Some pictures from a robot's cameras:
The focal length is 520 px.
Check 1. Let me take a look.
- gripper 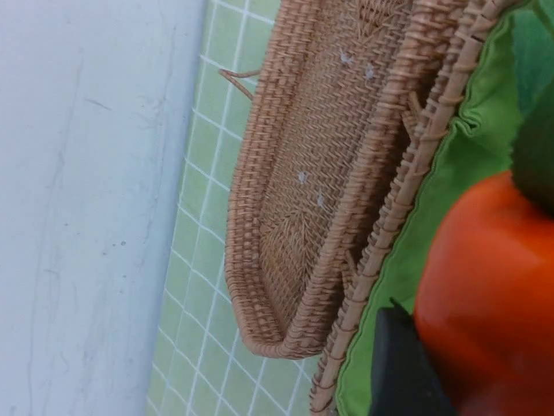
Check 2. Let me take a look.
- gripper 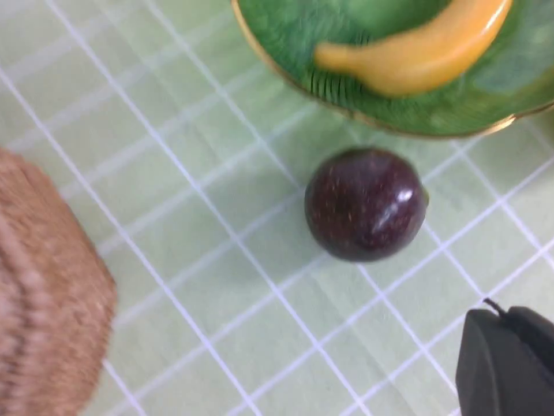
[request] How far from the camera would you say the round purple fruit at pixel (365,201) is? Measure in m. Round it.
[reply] about 0.25 m
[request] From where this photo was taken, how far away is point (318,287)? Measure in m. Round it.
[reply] about 0.30 m
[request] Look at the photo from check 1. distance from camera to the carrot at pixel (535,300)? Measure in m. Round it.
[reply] about 0.07 m
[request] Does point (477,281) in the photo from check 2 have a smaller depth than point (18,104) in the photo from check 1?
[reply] yep
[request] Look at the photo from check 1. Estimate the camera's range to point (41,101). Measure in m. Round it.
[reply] about 0.42 m
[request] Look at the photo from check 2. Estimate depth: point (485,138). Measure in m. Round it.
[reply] about 0.33 m
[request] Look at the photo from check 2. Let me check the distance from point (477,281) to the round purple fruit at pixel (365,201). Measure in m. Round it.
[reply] about 0.11 m
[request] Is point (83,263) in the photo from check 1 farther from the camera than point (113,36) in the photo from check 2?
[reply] yep
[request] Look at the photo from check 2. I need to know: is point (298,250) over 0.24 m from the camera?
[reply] yep
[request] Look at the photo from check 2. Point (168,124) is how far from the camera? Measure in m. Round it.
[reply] about 0.32 m
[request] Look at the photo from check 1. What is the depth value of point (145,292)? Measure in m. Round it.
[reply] about 0.57 m
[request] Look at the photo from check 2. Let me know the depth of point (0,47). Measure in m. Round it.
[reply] about 0.32 m
